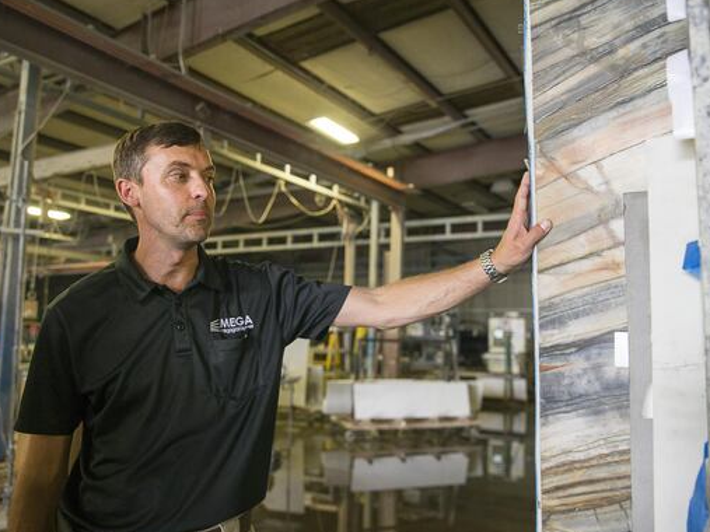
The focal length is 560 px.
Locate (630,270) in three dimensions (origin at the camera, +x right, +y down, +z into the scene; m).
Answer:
(0.56, 0.01, 1.15)

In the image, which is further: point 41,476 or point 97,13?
point 97,13

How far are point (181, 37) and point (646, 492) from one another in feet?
15.7

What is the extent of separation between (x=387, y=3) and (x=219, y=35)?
1.57m

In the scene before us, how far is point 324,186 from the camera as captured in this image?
336 inches

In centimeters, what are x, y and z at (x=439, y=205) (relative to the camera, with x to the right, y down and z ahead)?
(183, -133, 1224)

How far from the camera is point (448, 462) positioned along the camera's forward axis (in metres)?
6.22

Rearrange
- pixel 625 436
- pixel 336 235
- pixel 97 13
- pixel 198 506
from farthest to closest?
pixel 336 235 → pixel 97 13 → pixel 198 506 → pixel 625 436

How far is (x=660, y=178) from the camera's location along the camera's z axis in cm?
96

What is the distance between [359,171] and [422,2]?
255cm

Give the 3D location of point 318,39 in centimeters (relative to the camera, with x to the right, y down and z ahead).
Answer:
(-37, -230, 569)

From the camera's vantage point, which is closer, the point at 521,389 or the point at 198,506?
the point at 198,506

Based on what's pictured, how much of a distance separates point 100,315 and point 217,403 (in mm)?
419

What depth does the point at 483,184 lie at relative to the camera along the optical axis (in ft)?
35.7

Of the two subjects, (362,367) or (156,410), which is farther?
(362,367)

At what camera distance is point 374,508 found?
452cm

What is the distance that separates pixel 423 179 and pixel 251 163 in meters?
3.11

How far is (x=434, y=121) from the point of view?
7652 millimetres

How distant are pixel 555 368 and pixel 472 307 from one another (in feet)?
59.3

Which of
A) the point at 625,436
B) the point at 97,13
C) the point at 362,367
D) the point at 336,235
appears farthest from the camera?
the point at 336,235

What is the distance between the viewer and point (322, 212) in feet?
28.1

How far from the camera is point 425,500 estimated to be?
4792mm

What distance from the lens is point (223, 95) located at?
16.7 ft
